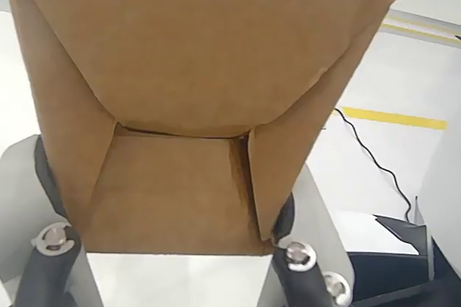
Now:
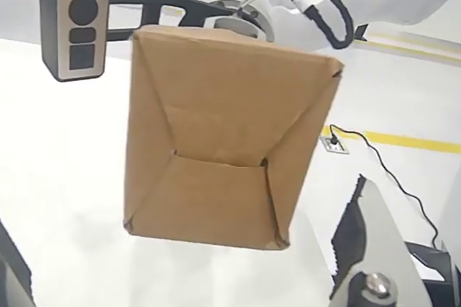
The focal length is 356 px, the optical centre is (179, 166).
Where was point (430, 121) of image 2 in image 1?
[405, 97]
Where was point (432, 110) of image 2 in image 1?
[407, 85]
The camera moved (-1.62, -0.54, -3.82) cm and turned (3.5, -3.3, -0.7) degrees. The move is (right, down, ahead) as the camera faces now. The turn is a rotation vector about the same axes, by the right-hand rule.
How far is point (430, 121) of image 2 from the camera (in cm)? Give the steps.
Match in image 1: (405, 97)
Lens distortion: too large to triangulate
Depth by eye ≈ 214.0 cm
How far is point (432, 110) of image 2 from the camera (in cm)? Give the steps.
Match in image 1: (407, 85)
Lens distortion: too large to triangulate
Depth by eye ≈ 227.0 cm
